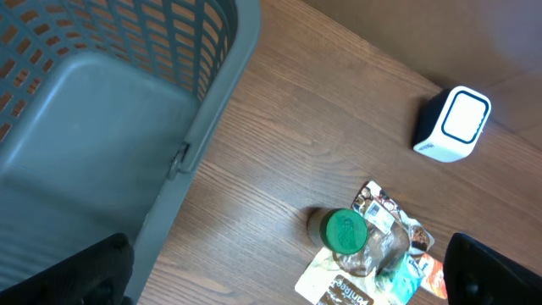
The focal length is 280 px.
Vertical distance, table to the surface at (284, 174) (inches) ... 0
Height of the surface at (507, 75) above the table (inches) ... 4
